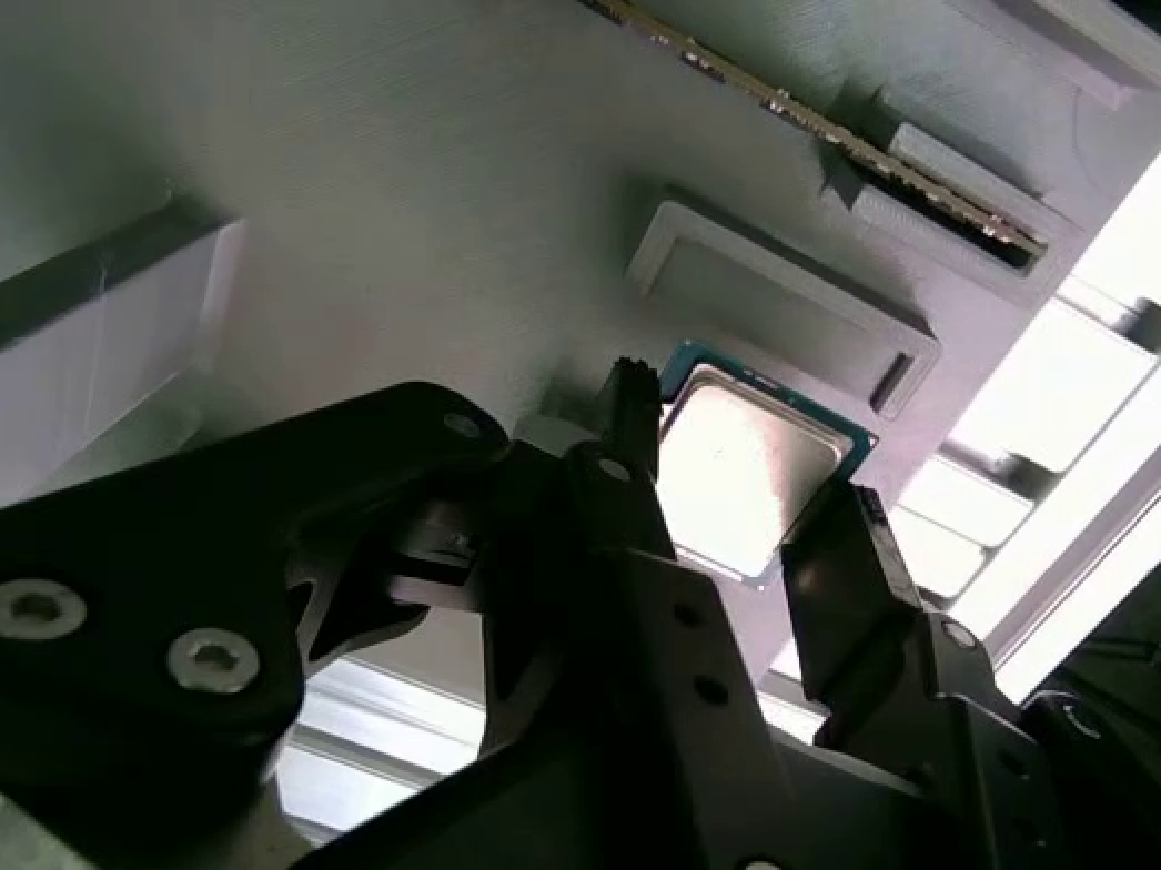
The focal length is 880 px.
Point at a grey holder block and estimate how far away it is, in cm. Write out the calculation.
Pixel: (715, 267)
Endpoints: (644, 233), (924, 378)
Size in pixels = sqrt((924 - 644)**2 + (378 - 233)**2) = 315 px
True size ~ 5.8 cm
Depth = focal length * true size / size in pixels = 880 * 5.8 / 315 = 16.2 cm
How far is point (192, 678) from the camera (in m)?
0.07
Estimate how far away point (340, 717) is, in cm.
24.4
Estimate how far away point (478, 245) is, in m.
0.16
